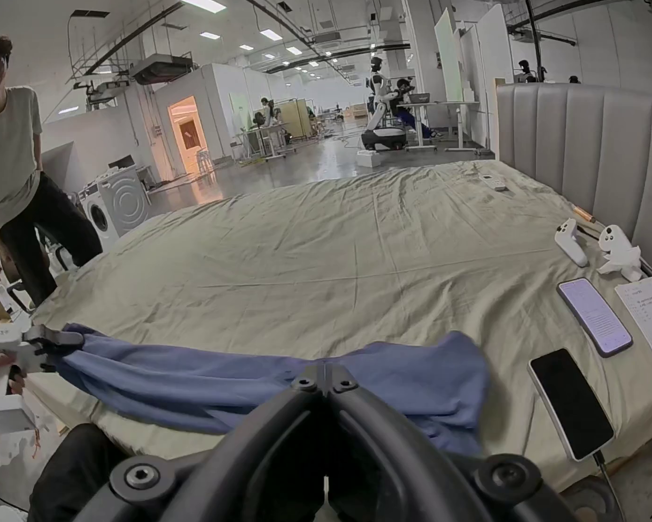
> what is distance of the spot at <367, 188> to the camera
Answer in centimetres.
Roughly 95.5 cm from the viewpoint.
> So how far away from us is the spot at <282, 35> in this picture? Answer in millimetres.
The depth is 5680 mm.
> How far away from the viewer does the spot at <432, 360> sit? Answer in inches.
11.6 in from the camera.
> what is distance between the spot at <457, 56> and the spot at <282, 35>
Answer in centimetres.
It's about 554.5 cm.
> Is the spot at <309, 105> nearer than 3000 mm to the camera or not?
No
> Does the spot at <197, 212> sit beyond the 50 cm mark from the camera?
Yes
